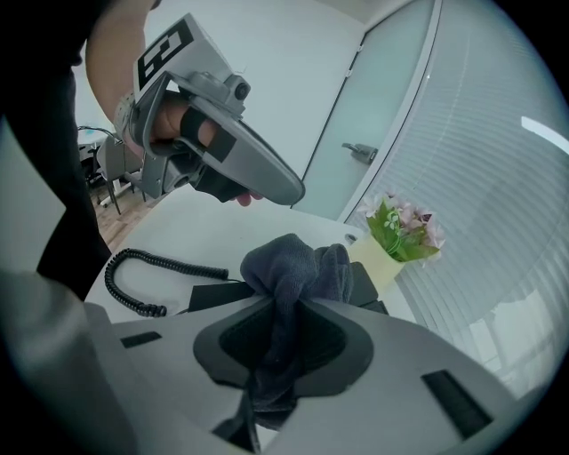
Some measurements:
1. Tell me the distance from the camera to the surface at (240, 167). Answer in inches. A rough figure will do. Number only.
3
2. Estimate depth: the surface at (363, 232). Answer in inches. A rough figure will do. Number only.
18
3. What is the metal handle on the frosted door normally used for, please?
Opening and closing the door
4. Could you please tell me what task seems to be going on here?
A gripper seems to be picking up or handling a dark cloth over a white table.
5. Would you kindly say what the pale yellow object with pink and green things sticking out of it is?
It is a pale yellow vase or pot holding pink flowers with green leaves.
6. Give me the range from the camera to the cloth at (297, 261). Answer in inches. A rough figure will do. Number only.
4
